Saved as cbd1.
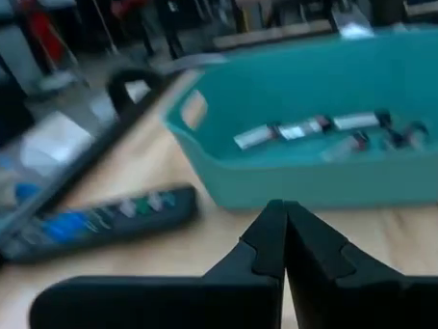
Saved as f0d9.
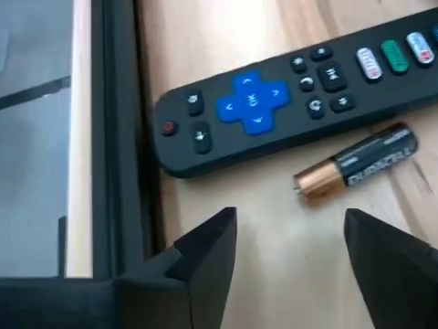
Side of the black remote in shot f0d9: right.
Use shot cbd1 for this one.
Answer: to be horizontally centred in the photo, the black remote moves right.
